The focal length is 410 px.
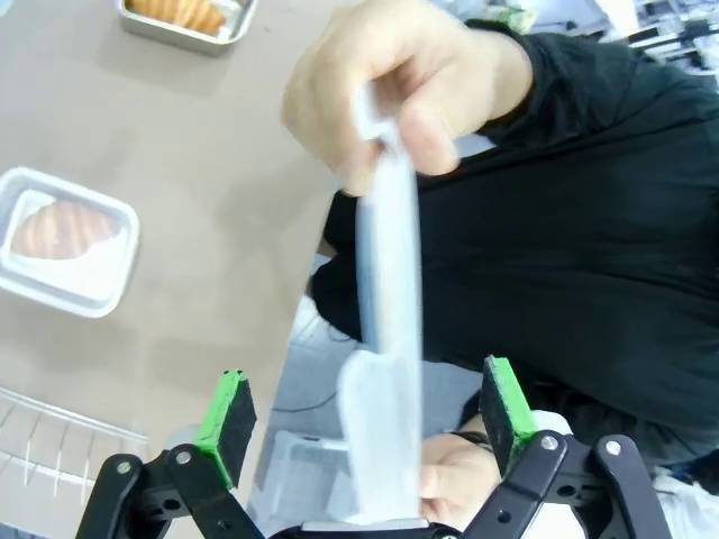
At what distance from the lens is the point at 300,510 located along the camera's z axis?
1.49 metres

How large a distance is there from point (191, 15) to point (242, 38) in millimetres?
95

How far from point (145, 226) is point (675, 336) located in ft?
2.00

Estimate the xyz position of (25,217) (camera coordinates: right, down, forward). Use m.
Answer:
(-0.398, -0.074, 0.368)

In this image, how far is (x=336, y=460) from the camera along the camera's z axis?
1552 millimetres

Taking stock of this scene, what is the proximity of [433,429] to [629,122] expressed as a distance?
175.7cm

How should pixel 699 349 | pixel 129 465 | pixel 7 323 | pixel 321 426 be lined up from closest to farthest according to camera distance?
1. pixel 129 465
2. pixel 699 349
3. pixel 7 323
4. pixel 321 426

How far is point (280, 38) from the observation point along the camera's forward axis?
54.9 cm

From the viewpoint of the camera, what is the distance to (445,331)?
1.689 ft

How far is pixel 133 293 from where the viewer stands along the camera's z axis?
1.500 feet

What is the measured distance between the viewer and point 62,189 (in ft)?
1.19

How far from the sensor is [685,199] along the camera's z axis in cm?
30.5

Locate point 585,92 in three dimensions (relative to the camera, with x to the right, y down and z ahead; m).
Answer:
(0.225, -0.186, 0.335)

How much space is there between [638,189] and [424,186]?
0.943 ft

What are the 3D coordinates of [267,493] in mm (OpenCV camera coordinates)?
(-353, 827, 1408)

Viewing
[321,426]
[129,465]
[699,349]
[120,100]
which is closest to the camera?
[129,465]

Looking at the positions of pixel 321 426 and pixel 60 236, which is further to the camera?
pixel 321 426

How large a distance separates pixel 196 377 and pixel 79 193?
0.27m

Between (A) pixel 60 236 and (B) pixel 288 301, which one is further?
(B) pixel 288 301

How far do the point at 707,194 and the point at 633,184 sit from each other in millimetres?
84

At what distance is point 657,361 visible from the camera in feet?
1.06

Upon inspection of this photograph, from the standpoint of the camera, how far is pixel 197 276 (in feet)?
1.64

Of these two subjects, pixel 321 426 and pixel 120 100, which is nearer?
pixel 120 100
